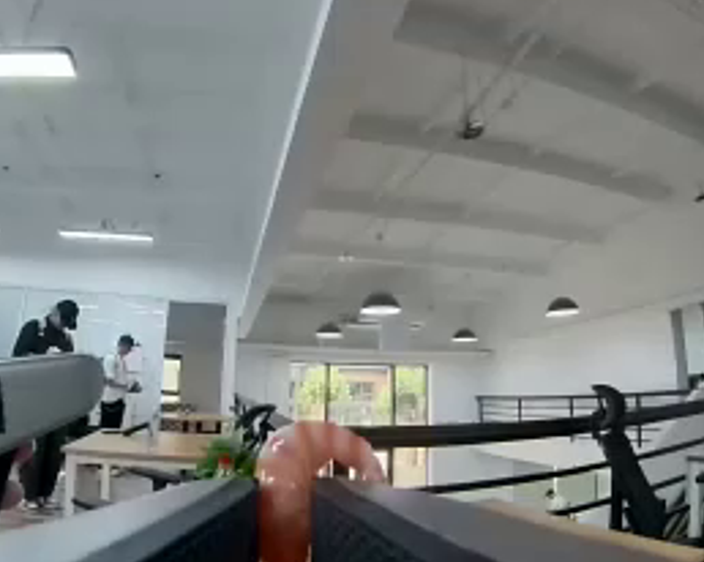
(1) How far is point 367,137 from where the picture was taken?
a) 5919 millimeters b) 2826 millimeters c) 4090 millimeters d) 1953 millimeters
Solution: c
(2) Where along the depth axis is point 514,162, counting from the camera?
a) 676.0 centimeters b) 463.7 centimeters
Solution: b
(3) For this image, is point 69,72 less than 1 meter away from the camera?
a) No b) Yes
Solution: a
